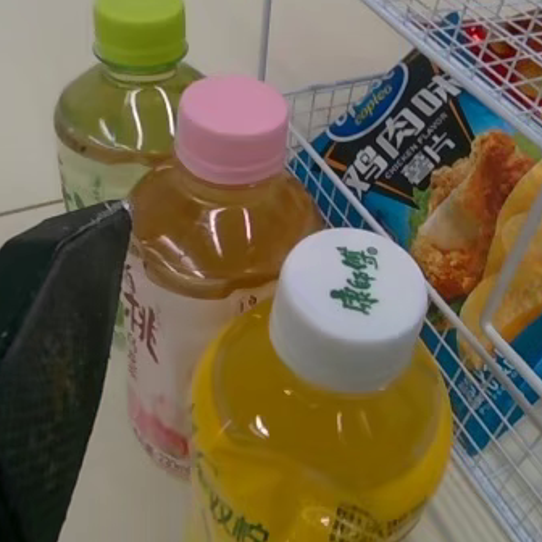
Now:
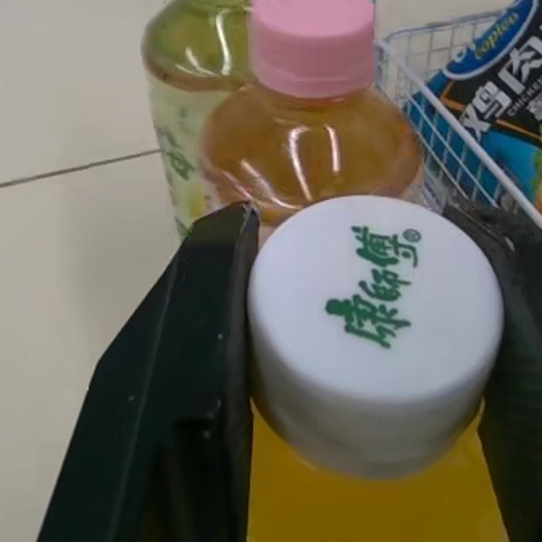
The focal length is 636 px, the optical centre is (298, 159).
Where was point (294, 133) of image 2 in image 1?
[213, 213]
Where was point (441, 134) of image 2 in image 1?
[325, 191]
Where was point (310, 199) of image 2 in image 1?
[229, 273]
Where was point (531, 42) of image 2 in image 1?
[403, 113]
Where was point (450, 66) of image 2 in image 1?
[333, 129]
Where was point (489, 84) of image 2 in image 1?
[368, 148]
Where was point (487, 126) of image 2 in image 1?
[368, 186]
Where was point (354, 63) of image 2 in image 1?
[267, 156]
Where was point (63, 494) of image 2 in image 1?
on the gripper
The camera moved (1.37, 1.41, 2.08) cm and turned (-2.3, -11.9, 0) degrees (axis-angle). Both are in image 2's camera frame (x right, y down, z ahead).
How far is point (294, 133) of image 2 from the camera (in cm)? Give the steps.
Match in image 1: (213, 213)
Lens distortion: small
With the camera's turn undone = (213, 213) rotated by (2.3, 11.9, 0) degrees = (346, 187)
Disparity in y = 187 − 133 = 54 px
Pixels from centre = 187 − 159 = 28 px
Depth = (focal length × move down − pixels from centre × move ahead) ÷ disparity = (636 × 1.41 − 28 × 2.08) ÷ 54 = (896.76 − 58.24) ÷ 54 = 838.52 ÷ 54 = 15.5 cm
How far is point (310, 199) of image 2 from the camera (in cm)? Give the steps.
Match in image 1: (229, 273)
Lens distortion: small
With the camera's turn undone = (229, 273) rotated by (2.3, 11.9, 0) degrees = (362, 247)
Disparity in x = 362 − 310 = 52 px
Pixels from centre = 362 − 298 = 64 px
Depth = (focal length × move right − pixels from centre × move ahead) ÷ disparity = (636 × 1.37 − 64 × 2.08) ÷ 52 = (871.32 − 133.12) ÷ 52 = 738.2 ÷ 52 = 14.2 cm
